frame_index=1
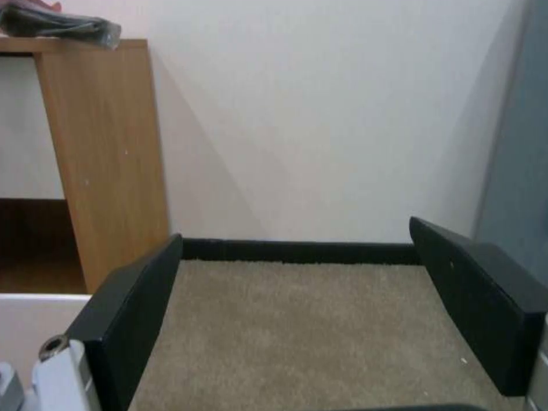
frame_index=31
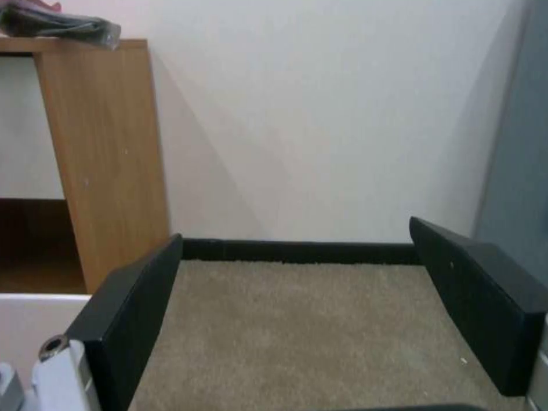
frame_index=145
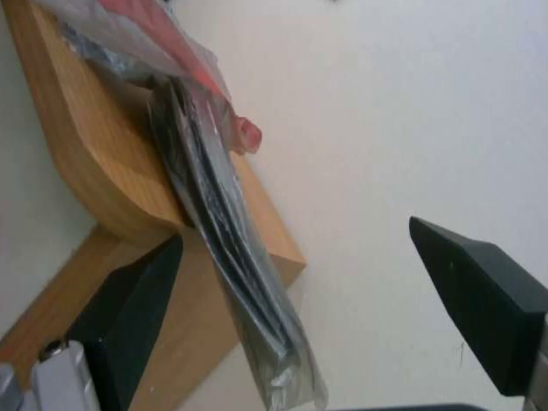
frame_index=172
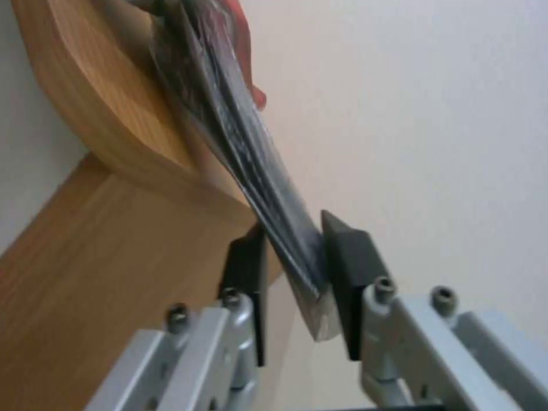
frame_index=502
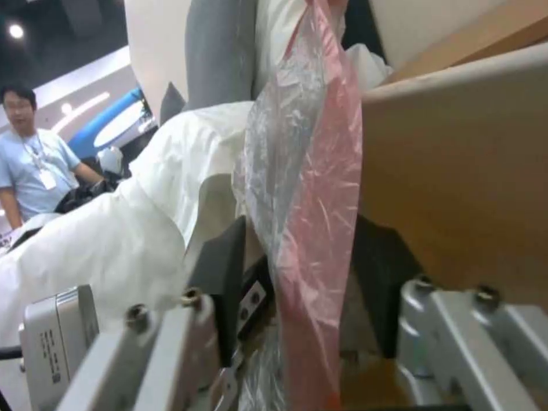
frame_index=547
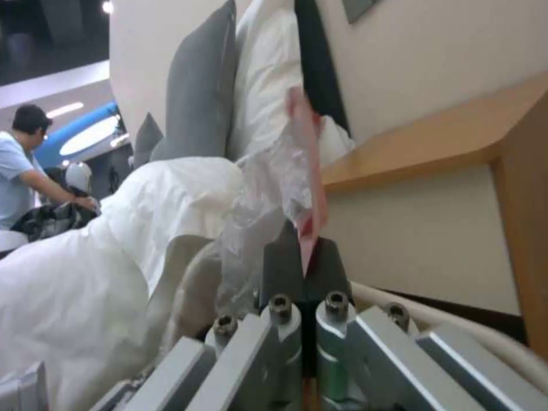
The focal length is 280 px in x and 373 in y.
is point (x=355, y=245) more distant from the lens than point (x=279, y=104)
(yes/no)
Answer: no
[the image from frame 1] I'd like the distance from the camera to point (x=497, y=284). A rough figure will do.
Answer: 3 in
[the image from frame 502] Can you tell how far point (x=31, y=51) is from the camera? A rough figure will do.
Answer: 145 in
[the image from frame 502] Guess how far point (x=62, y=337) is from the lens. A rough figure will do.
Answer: 5 in
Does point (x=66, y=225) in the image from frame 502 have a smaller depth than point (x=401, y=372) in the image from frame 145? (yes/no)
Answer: no
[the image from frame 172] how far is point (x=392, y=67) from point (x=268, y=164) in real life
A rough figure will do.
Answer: 14 in
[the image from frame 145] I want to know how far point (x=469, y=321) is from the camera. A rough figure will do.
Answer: 4 in
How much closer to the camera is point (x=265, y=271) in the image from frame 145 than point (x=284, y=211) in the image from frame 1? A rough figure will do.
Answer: 26 in
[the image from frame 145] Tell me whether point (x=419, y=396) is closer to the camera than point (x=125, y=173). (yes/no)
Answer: no
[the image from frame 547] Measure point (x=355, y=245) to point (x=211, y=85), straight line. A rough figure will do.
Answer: 19 in
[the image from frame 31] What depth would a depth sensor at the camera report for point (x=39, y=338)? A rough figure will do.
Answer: 11 in
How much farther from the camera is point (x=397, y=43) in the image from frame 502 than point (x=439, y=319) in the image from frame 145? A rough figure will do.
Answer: 15 in
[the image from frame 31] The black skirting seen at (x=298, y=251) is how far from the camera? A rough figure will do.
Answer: 32 in
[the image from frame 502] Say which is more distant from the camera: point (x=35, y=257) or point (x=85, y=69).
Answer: point (x=85, y=69)
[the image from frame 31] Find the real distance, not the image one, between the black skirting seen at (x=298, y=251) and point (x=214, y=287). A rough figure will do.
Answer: 10 in
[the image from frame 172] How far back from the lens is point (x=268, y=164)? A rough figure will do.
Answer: 4 in
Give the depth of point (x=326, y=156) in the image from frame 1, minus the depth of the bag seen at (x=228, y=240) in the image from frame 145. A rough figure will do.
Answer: 24 in
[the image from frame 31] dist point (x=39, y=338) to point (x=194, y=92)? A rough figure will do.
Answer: 20 in
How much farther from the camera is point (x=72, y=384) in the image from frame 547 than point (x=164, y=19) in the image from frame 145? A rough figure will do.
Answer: 12 in
